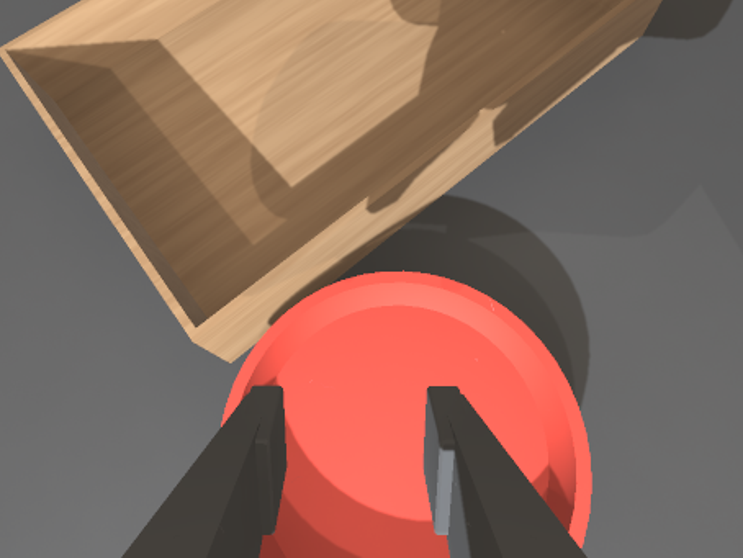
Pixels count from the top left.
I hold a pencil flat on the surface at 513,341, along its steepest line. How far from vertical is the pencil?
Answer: Roughly 14°.
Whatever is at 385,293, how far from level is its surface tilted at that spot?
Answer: Roughly 77°.
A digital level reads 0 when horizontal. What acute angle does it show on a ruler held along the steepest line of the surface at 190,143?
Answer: Roughly 0°.
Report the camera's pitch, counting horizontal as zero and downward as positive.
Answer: Roughly 70°.
